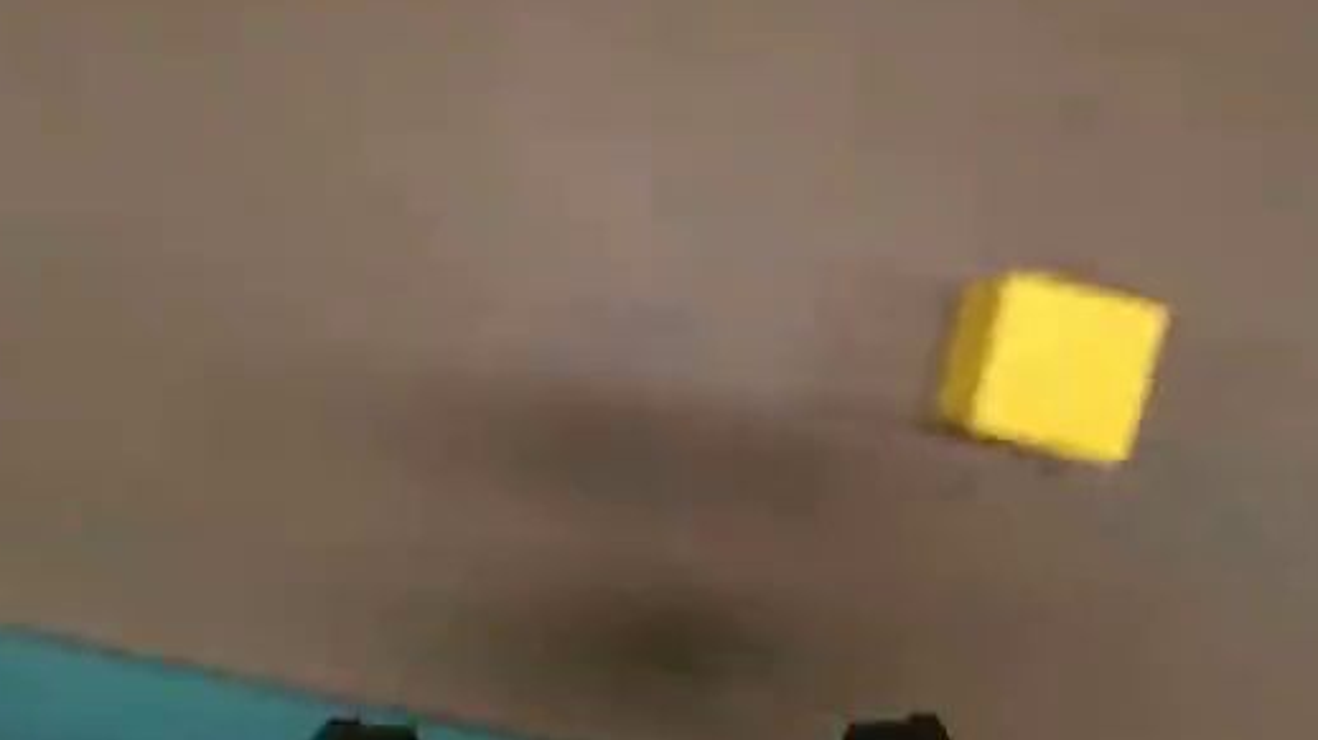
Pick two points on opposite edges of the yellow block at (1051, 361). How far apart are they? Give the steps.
True size: about 5.1 cm
Endpoints: (1030, 446), (1071, 281)
Apparent size = sqrt((1071 - 1030)^2 + (446 - 281)^2) = 170 px
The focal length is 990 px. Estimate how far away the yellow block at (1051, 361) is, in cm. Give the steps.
Depth = focal length * true size / apparent size = 990 * 5.1 / 170 = 29.7 cm
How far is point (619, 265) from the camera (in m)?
0.336
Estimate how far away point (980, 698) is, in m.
0.356
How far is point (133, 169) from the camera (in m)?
0.329
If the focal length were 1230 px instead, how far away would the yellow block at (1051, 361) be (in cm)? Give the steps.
Depth = focal length * true size / apparent size = 1230 * 5.1 / 170 = 36.9 cm
